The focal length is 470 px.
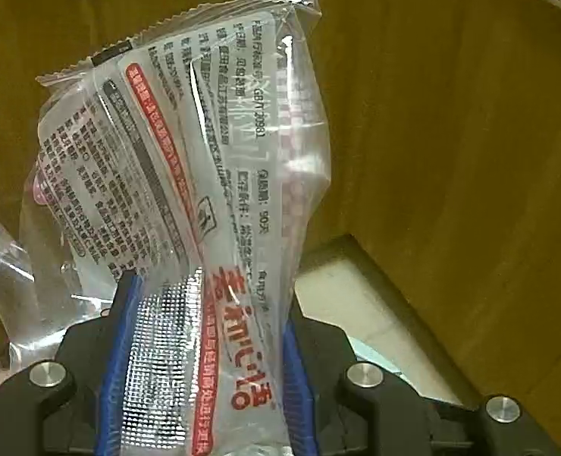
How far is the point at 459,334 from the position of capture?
80.2 cm

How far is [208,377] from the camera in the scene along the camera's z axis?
0.09m

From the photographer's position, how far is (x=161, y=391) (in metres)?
0.09

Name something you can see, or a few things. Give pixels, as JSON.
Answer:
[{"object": "clear plastic wrapper", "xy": [188, 168]}]

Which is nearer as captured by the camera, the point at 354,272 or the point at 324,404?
the point at 324,404

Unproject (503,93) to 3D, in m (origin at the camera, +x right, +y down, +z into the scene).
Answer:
(0.302, -0.167, 0.556)

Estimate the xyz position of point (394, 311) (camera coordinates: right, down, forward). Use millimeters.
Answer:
(257, 188, 1015)

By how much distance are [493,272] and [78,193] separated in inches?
27.11

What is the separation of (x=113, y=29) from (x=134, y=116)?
47.2 centimetres

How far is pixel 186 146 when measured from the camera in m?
0.11

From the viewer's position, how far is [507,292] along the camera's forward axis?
664 millimetres

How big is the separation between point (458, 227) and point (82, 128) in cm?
69.9

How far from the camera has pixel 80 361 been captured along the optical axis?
80 mm

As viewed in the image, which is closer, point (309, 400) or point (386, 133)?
point (309, 400)

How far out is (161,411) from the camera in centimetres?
8.4

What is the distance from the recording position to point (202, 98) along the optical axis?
10.8cm

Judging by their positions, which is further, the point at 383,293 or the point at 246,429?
the point at 383,293

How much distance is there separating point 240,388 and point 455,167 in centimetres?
67.7
